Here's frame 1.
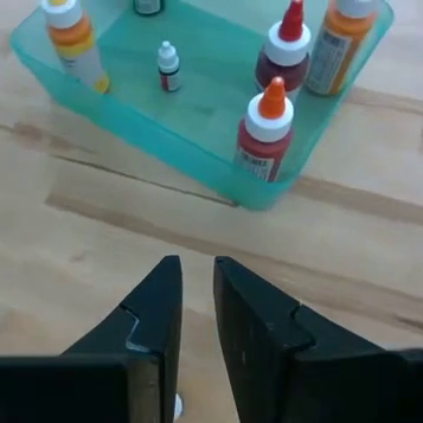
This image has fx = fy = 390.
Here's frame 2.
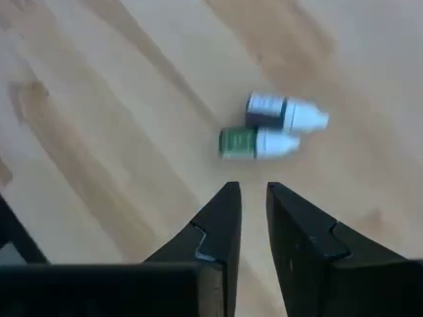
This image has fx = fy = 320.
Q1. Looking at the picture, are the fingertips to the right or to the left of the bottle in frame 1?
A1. left

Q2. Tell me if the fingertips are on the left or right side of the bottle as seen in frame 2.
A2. left

